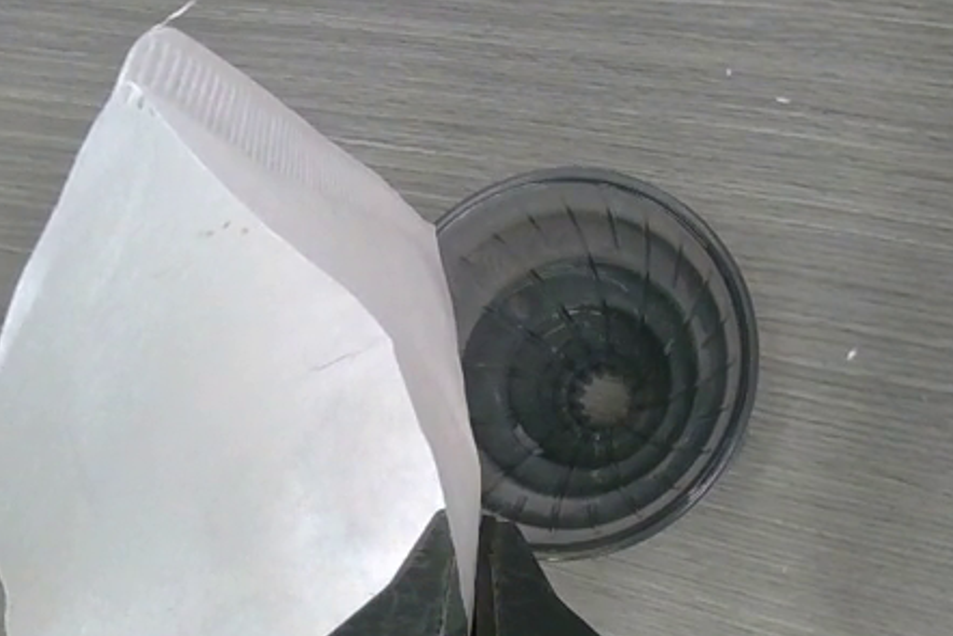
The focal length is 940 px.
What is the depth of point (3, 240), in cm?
41.2
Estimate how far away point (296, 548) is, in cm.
14.5
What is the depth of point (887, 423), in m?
0.299
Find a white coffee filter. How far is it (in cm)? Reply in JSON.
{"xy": [199, 427], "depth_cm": 14.5}
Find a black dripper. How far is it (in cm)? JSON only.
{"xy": [604, 367], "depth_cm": 32.2}
